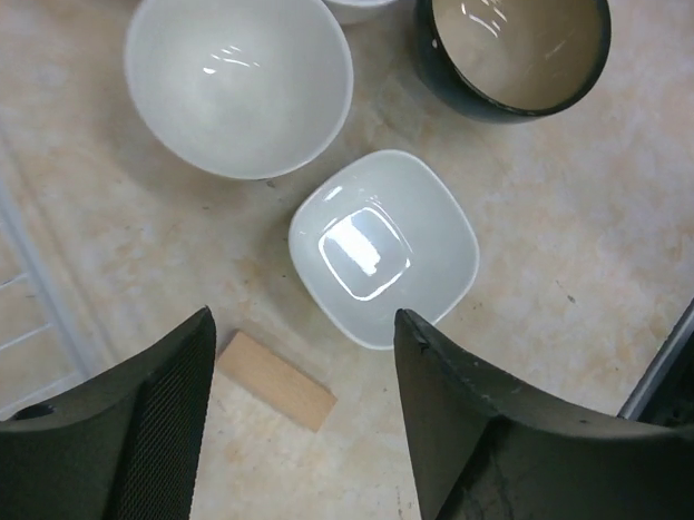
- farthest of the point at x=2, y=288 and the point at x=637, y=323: the point at x=637, y=323
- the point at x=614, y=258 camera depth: 385 millimeters
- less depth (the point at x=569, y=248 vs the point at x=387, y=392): the point at x=387, y=392
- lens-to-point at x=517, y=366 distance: 353 millimeters
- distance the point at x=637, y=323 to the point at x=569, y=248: 82 millimeters
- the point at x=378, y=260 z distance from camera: 327 millimeters
